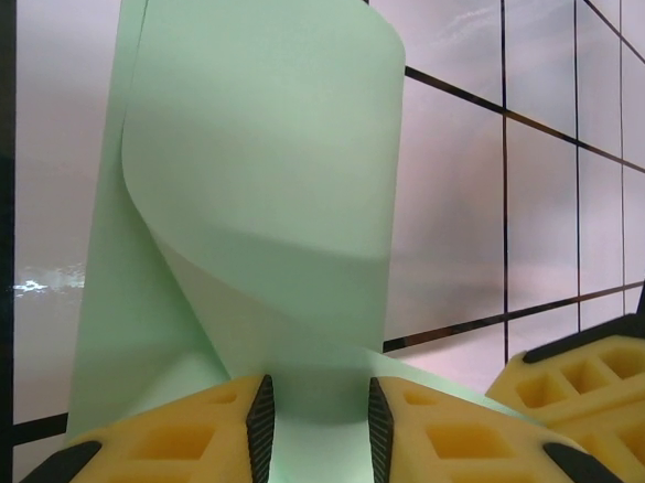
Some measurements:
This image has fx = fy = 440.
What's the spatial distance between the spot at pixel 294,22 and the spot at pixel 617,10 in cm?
34.7 centimetres

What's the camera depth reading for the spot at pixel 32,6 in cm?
8.3 centimetres

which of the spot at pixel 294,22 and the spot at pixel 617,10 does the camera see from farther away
The spot at pixel 617,10

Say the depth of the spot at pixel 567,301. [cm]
26.7 centimetres

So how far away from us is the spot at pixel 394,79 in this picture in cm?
15.5 centimetres

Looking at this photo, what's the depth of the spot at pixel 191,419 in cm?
7.1 centimetres

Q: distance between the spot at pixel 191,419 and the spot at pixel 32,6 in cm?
8.4 centimetres

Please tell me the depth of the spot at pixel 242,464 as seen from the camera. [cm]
6.5 centimetres

